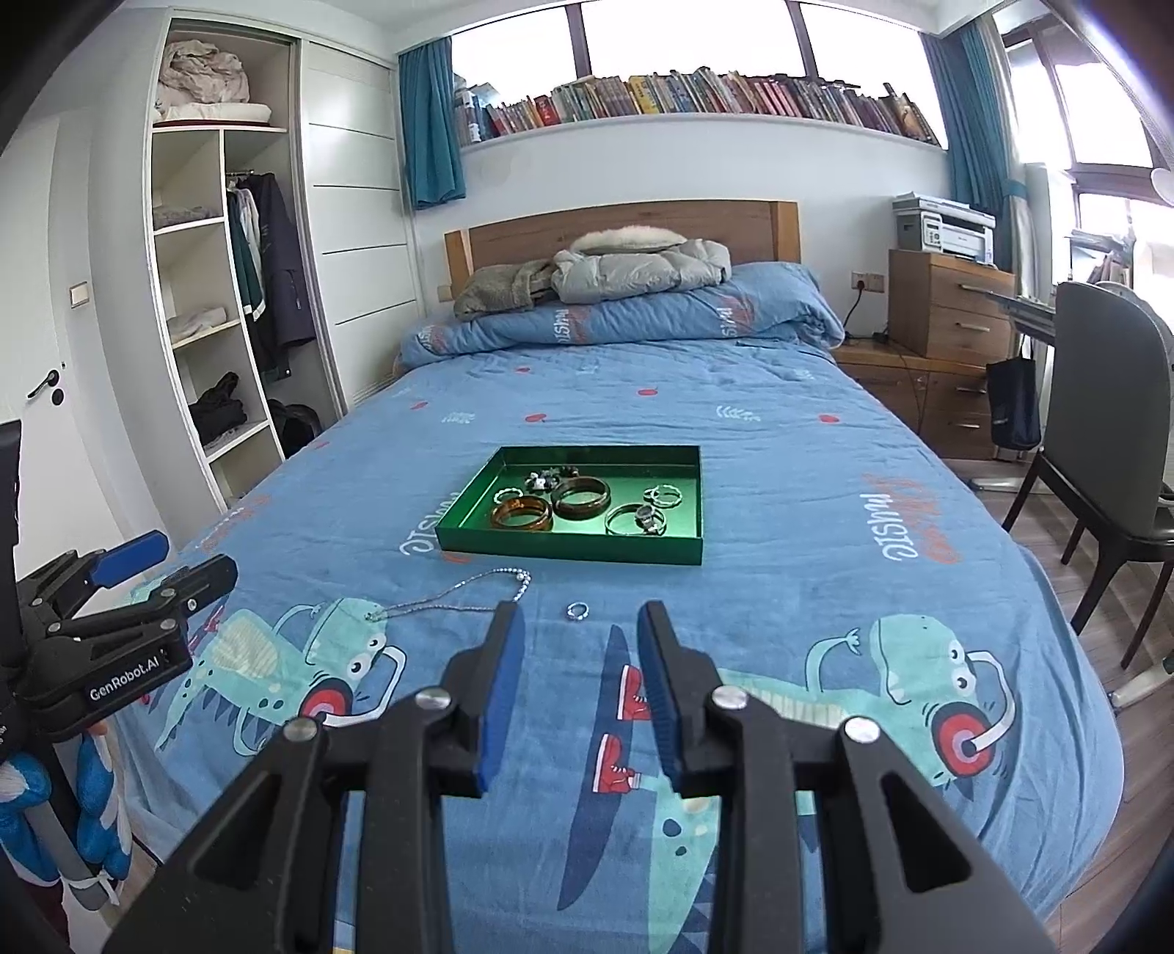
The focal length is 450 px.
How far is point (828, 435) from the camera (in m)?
0.69
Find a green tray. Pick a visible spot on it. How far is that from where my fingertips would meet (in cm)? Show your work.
Where the fingertips would meet: pixel (585, 618), depth ≈ 12.9 cm
Green tray: pixel (629, 468), depth ≈ 63.9 cm
Forward = object depth − fingertip depth = 63.9 − 12.9 = 51.0 cm
Right of the fingertips ≈ 6.8 cm
Down from the fingertips ≈ -7.3 cm
Distance = √(forward² + right² + down²) = √(51.0² + 6.8² + (-7.3)²) = 52.0 cm
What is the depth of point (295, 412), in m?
1.53
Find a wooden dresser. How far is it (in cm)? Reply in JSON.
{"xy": [939, 398], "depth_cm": 134.7}
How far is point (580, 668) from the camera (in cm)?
35.2
